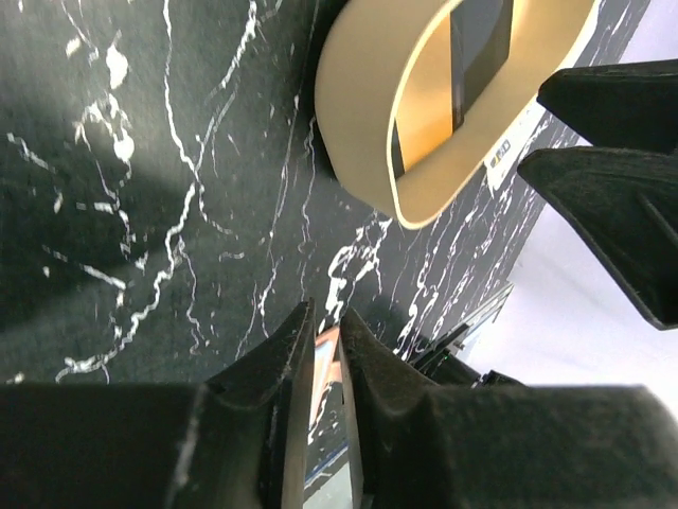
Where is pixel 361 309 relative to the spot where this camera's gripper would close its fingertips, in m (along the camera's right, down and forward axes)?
(0.025, 0.020, 0.163)

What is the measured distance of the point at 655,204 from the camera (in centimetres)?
12.9

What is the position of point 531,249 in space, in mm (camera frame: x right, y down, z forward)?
(352, -14, 728)

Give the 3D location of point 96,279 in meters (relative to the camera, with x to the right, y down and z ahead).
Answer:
(-0.077, 0.007, 0.135)

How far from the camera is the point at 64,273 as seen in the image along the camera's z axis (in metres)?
0.125

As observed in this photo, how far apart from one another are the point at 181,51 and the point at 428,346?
0.480 m

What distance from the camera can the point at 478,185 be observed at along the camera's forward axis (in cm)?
37.1

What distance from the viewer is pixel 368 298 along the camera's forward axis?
0.310m

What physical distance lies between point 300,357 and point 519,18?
25.3 cm

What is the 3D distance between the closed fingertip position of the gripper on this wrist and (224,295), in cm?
5.9

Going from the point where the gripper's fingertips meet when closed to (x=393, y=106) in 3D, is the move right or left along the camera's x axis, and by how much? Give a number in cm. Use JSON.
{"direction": "right", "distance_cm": 2.2}

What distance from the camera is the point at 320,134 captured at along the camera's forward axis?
181 millimetres

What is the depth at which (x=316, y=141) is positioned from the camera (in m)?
0.181

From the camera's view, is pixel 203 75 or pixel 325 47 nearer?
pixel 203 75

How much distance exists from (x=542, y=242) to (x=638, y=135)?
0.593 metres

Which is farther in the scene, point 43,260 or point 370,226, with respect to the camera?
point 370,226

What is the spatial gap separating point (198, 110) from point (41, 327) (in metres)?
0.084

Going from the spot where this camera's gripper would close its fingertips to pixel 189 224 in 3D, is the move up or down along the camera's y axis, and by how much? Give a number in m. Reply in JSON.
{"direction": "up", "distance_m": 0.031}

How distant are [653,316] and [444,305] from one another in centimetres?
34.8

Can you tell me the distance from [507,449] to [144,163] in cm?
12.8

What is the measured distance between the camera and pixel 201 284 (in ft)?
0.565

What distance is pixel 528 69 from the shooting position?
0.240 m

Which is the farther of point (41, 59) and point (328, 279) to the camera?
point (328, 279)

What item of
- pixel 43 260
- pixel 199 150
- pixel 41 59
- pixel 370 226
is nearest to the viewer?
pixel 41 59

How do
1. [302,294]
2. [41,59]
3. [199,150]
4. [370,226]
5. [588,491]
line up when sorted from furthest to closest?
[370,226], [302,294], [199,150], [41,59], [588,491]

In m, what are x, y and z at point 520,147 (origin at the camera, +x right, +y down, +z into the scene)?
(0.180, -0.104, 0.394)

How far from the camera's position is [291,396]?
0.075m
